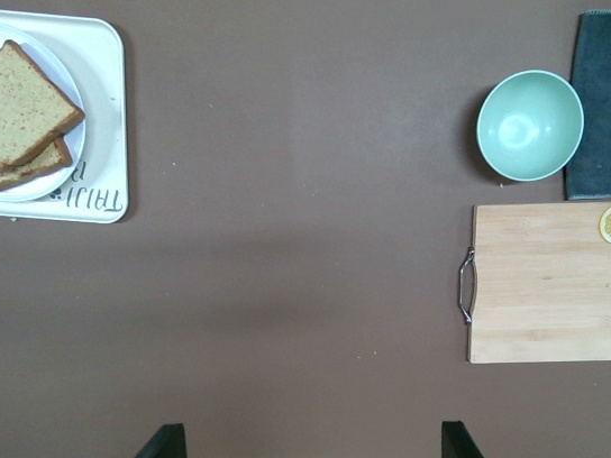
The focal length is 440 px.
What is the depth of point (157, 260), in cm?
63.2
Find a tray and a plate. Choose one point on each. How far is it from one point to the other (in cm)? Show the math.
Tray: at (557, 289), depth ≈ 62.9 cm
Plate: at (43, 184), depth ≈ 60.5 cm
Difference in the image plane ≈ 74.8 cm
Depth difference = 62.9 − 60.5 = 2.4 cm
Total distance = √(difference in the image plane² + depth difference²) = √(74.8² + 2.4²) = 74.8 cm
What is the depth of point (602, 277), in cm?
62.5
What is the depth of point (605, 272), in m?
0.62
